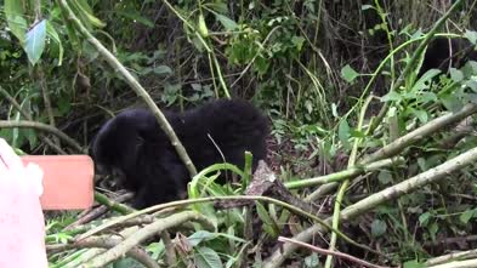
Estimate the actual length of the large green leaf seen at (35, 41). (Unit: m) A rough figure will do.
Around 0.1 meters.
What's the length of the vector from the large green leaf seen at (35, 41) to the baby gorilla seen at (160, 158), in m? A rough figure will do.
Around 1.4 meters.
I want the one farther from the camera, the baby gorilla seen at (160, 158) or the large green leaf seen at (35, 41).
The baby gorilla.
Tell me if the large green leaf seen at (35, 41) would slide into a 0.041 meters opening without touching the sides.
No.
